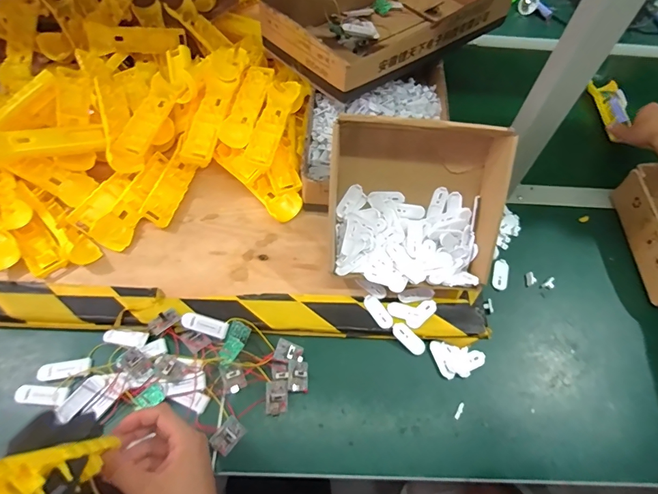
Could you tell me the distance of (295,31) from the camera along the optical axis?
58.1 cm

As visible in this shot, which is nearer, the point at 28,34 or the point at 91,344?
the point at 91,344

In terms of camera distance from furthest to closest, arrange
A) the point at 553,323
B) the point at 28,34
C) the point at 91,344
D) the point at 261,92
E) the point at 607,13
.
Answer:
the point at 28,34 > the point at 261,92 > the point at 553,323 > the point at 91,344 > the point at 607,13

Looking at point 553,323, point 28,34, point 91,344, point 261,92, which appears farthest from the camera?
point 28,34

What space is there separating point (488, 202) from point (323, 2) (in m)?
0.464

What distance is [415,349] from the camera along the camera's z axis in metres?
0.510

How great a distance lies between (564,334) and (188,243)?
546 millimetres

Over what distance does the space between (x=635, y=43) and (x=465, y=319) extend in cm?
89.6

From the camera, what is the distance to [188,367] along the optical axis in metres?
0.479

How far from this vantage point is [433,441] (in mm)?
466

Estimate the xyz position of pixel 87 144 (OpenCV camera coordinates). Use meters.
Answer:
(-0.352, -0.150, 0.570)

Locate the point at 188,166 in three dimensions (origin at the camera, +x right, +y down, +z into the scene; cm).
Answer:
(-22.3, -12.8, 61.7)

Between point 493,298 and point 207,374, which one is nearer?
point 207,374

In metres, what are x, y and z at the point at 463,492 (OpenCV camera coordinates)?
(0.208, 0.381, 0.605)

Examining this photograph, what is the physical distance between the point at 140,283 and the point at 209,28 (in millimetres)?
504

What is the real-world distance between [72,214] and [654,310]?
84.4 centimetres

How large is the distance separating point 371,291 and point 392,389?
0.129m

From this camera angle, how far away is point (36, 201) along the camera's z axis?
52.9cm

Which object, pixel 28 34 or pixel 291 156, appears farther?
pixel 28 34

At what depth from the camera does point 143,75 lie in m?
0.693

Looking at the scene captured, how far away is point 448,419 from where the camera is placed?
1.570 ft

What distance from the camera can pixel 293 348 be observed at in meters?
0.493

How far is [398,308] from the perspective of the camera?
52.4 centimetres
